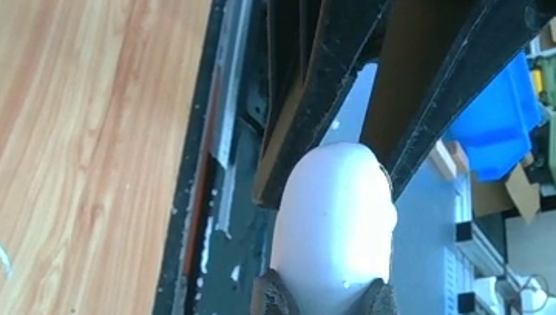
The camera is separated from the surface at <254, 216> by 532 mm.
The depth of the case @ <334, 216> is 138 mm.
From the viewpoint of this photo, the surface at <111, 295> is 395 mm away.
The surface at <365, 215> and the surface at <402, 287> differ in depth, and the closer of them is the surface at <365, 215>.
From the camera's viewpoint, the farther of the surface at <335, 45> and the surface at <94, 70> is the surface at <94, 70>.
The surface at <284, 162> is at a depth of 180 mm.
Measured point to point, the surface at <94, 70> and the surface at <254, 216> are 171 mm apart.
